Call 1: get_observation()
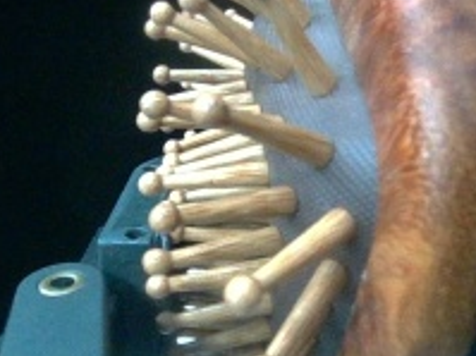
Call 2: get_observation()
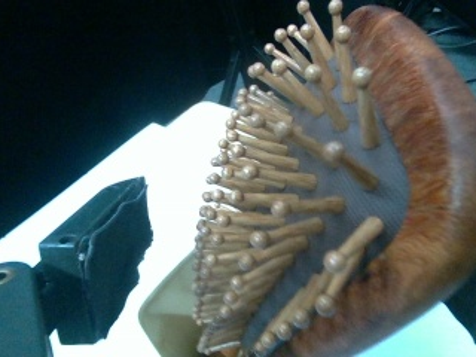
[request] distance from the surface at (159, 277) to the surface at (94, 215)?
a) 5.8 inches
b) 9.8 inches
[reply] b
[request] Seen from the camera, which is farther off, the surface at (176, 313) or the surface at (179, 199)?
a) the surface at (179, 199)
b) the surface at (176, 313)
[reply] a
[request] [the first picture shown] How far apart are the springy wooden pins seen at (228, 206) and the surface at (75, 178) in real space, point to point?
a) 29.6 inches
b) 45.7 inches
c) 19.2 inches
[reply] b
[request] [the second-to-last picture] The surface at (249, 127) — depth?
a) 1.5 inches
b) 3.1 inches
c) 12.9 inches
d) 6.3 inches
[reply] b
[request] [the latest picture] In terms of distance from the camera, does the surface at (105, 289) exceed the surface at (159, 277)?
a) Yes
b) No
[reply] b
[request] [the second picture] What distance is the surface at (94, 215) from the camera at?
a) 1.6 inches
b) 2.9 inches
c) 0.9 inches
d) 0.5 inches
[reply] b
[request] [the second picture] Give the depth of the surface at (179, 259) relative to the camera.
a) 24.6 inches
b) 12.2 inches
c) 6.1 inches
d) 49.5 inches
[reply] b
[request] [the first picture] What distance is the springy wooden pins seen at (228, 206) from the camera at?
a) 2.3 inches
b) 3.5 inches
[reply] b
